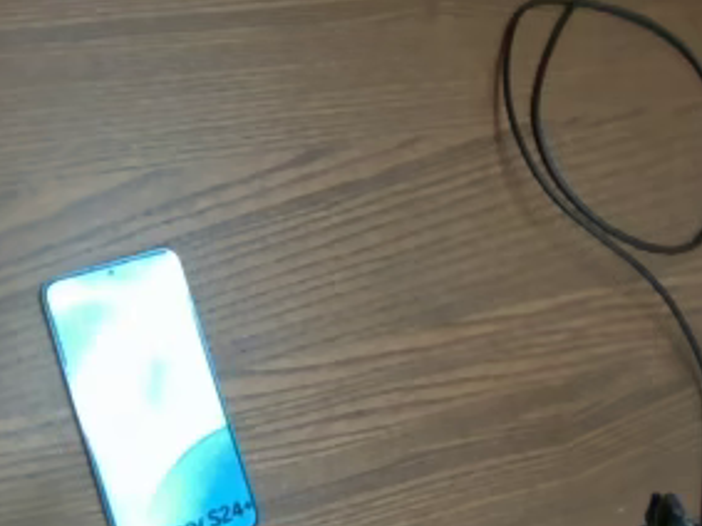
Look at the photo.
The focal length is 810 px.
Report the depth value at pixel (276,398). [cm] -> Roughly 45 cm from the viewpoint.
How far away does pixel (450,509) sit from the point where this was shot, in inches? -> Somewhere near 19 in.
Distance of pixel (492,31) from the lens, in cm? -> 58 cm.
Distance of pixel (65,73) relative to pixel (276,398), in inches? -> 9 in or so.
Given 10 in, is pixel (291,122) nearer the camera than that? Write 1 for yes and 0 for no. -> 0
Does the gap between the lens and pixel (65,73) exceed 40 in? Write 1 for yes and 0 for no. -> 0
